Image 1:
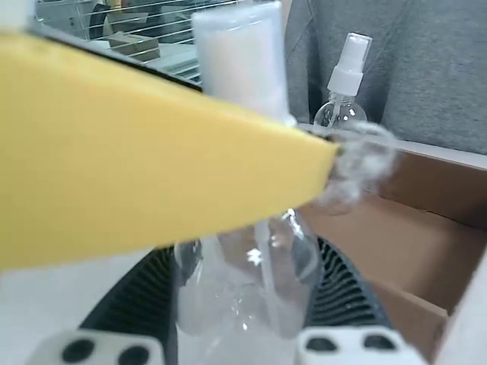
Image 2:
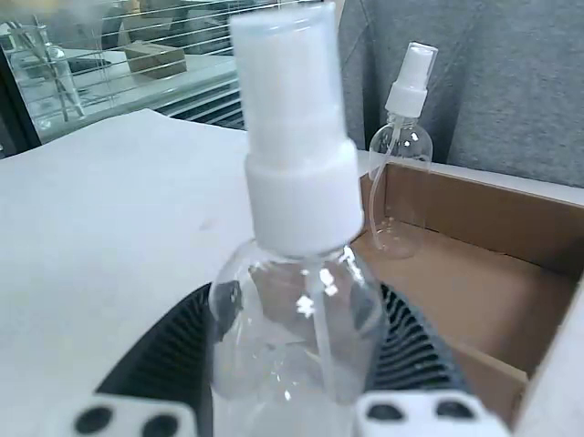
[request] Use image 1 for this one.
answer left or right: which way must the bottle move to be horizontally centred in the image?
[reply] Left.
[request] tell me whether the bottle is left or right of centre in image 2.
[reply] Right.
